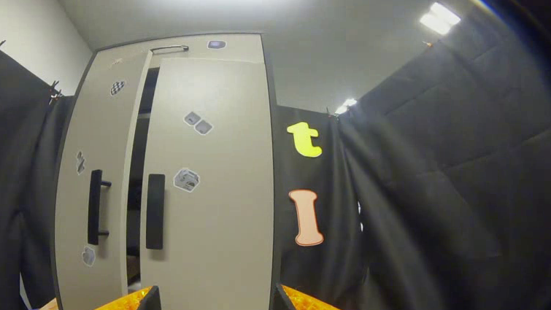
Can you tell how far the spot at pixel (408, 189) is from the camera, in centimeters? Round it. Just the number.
94

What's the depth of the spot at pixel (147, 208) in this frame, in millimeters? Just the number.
363

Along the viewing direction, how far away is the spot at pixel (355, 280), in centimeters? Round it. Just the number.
104

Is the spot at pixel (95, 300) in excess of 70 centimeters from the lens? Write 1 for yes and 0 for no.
0

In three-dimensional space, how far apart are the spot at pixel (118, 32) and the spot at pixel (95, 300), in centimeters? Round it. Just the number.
306

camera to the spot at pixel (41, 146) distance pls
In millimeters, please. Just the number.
842

